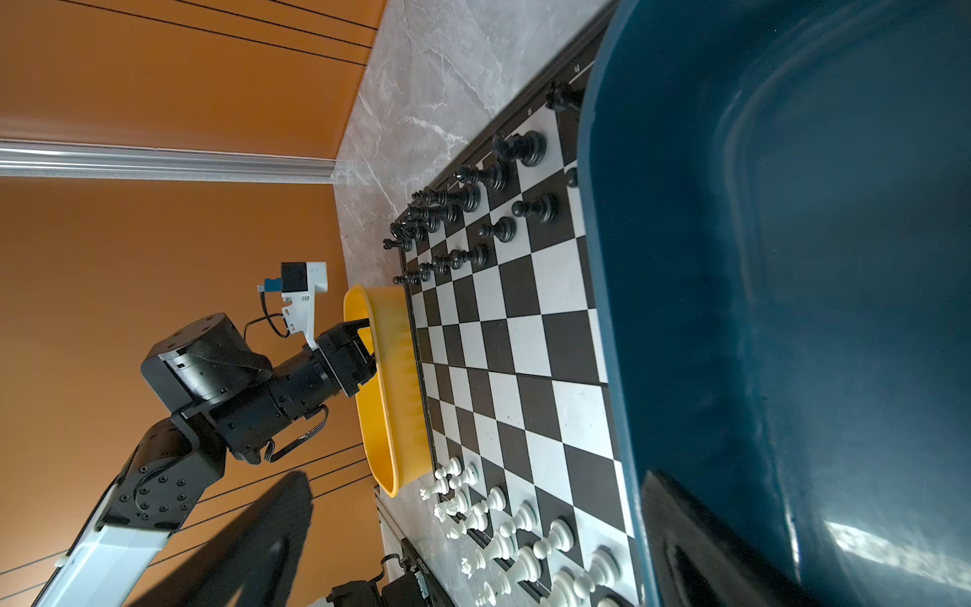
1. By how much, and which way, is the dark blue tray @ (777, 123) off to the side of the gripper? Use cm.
10.5 to the right
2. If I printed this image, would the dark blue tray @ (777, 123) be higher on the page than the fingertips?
Yes
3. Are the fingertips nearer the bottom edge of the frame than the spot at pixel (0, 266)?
Yes
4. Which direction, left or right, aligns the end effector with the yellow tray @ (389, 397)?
left
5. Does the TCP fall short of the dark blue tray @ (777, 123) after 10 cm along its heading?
No
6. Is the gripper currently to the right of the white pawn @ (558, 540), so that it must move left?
No
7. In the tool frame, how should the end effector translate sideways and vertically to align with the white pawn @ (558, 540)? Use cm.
5.2 to the right, 12.8 down
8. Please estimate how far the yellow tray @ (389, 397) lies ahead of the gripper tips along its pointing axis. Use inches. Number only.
9.1
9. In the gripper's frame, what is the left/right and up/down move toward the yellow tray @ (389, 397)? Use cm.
9.1 to the left, 18.1 down
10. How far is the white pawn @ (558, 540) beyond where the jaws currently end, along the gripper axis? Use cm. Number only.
5.8
